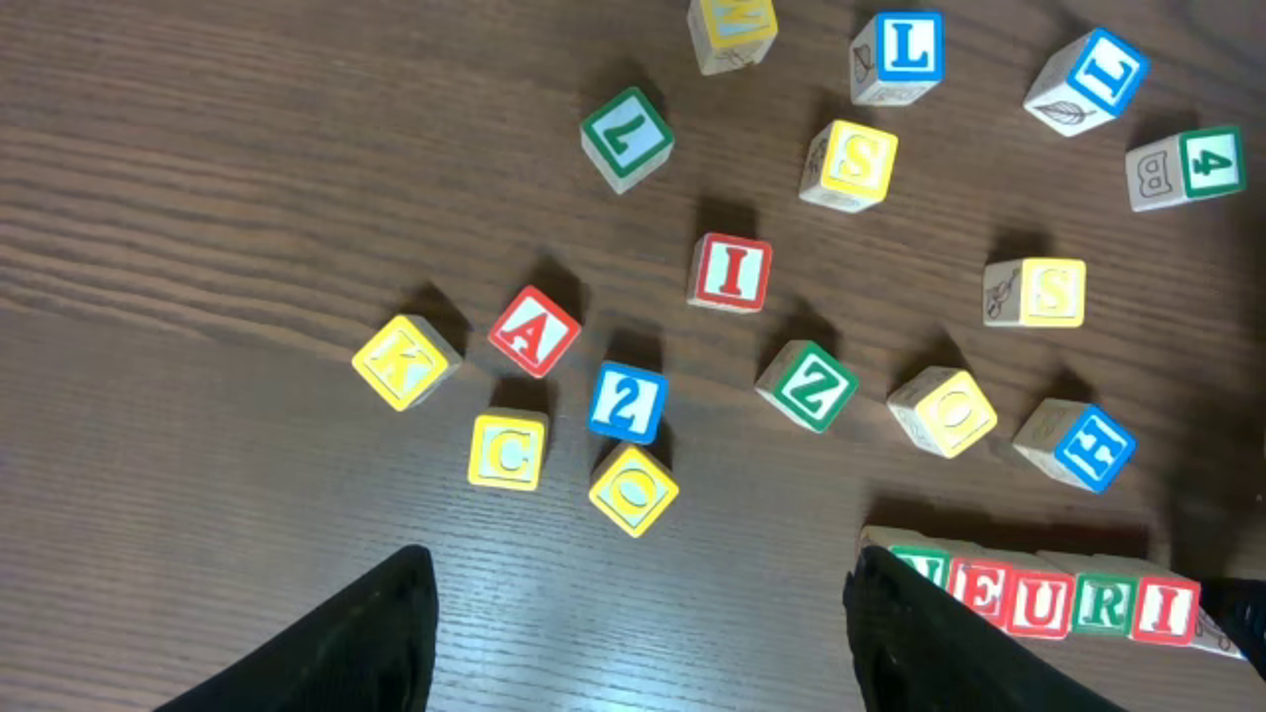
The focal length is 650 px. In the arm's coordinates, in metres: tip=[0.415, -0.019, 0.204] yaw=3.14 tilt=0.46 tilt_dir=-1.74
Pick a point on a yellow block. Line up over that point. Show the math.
Yellow block: at (635, 491)
Spot straight below the gripper: (600, 434)
Offset right in the image ≈ 0.016 m
Offset up in the image ≈ -0.025 m
Image right, in the arm's axes = (cos(yaw), sin(yaw)) = (cos(3.14), sin(3.14)) = (-1.000, 0.002)
Image up, in the arm's axes = (-sin(yaw), cos(yaw)) = (-0.002, -1.000)
Move = offset right * image right + offset up * image up = 0.016 * (-1.000, 0.002) + (-0.025) * (-0.002, -1.000) = (-0.016, 0.025) m
Goal = tip + move = (0.415, -0.019) + (-0.016, 0.025) = (0.399, 0.006) m
Distance to move = sqrt((-0.016)^2 + 0.025^2) = 0.030 m
Already lined up (within 0.02 m)? 0.030 >= 0.02, so no
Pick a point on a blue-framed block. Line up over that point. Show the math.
Blue-framed block: at (622, 428)
Spot straight below the gripper: (600, 434)
Offset right in the image ≈ 0.009 m
Offset up in the image ≈ 0.002 m
Image right, in the arm's axes = (cos(yaw), sin(yaw)) = (cos(3.14), sin(3.14)) = (-1.000, 0.002)
Image up, in the arm's axes = (-sin(yaw), cos(yaw)) = (-0.002, -1.000)
Move = offset right * image right + offset up * image up = 0.009 * (-1.000, 0.002) + 0.002 * (-0.002, -1.000) = (-0.009, -0.002) m
Goal = tip + move = (0.415, -0.019) + (-0.009, -0.002) = (0.406, -0.021) m
Distance to move = sqrt((-0.009)^2 + (-0.002)^2) = 0.009 m
Already lined up (within 0.02 m)? 0.009 < 0.02, so yes
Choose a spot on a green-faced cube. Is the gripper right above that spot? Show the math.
Green-faced cube: at (626, 135)
Spot straight below the gripper: (600, 434)
Offset right in the image ≈ 0.010 m
Offset up in the image ≈ 0.126 m
Image right, in the arm's axes = (cos(yaw), sin(yaw)) = (cos(3.14), sin(3.14)) = (-1.000, 0.002)
Image up, in the arm's axes = (-sin(yaw), cos(yaw)) = (-0.002, -1.000)
Move = offset right * image right + offset up * image up = 0.010 * (-1.000, 0.002) + 0.126 * (-0.002, -1.000) = (-0.010, -0.126) m
Goal = tip + move = (0.415, -0.019) + (-0.010, -0.126) = (0.405, -0.145) m
Distance to move = sqrt((-0.010)^2 + (-0.126)^2) = 0.126 m
Lined up (within 0.02 m)? 0.126 >= 0.02, so no
